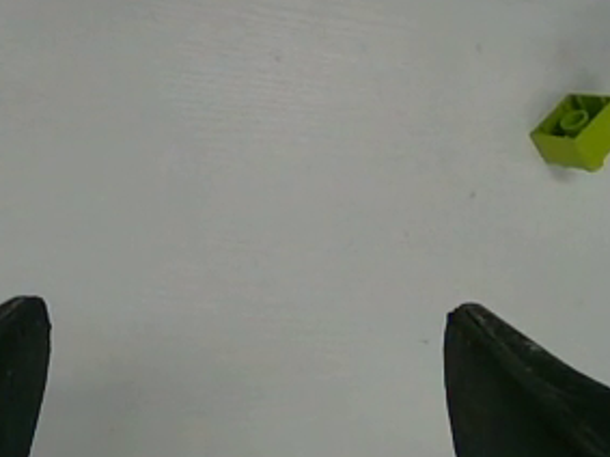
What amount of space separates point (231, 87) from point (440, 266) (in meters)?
0.13

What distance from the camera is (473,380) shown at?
12.9 centimetres

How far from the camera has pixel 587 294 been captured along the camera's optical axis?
1.458 feet

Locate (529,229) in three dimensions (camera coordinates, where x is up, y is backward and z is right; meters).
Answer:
(0.000, -0.420, 0.110)

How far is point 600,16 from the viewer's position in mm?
416

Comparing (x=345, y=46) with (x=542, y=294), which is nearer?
(x=345, y=46)

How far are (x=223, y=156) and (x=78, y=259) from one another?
0.07 meters

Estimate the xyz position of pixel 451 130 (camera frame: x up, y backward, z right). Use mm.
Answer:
(45, -390, 67)

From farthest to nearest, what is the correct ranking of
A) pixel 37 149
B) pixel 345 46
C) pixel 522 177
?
1. pixel 522 177
2. pixel 345 46
3. pixel 37 149

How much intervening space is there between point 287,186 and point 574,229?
0.16 meters

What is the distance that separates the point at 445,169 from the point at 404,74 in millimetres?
49

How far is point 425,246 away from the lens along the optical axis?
1.294ft

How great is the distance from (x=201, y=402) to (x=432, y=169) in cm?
14.7

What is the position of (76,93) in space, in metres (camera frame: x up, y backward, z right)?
(0.051, -0.313, -0.086)

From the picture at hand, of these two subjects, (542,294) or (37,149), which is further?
(542,294)

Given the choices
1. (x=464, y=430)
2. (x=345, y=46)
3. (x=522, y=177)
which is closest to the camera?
(x=464, y=430)

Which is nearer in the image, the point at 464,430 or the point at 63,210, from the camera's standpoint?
the point at 464,430

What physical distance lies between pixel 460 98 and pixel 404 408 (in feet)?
0.49

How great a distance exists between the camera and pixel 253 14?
33.8cm

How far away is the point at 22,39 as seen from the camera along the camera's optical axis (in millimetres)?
301

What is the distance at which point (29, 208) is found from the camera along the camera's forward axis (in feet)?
1.03

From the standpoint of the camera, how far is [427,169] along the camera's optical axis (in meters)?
0.39

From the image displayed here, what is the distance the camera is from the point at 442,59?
1.251 ft
